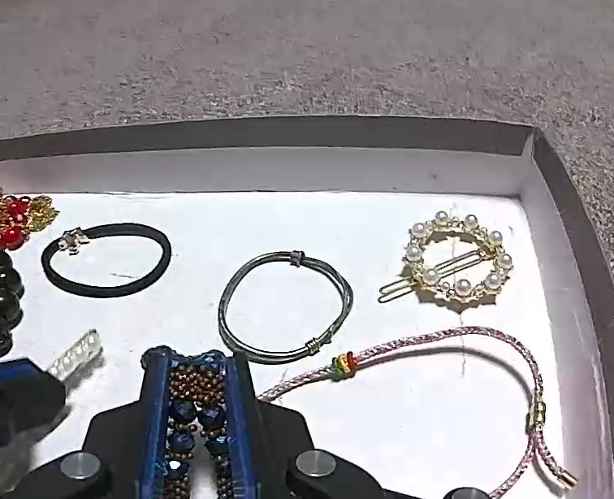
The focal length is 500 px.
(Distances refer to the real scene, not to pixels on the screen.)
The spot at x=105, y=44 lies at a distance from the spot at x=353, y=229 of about 13 inches.
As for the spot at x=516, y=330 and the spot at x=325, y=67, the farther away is the spot at x=325, y=67.
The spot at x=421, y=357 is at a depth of 6 inches.
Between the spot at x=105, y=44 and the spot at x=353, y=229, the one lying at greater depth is the spot at x=105, y=44.
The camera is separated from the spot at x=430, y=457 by 5 inches.
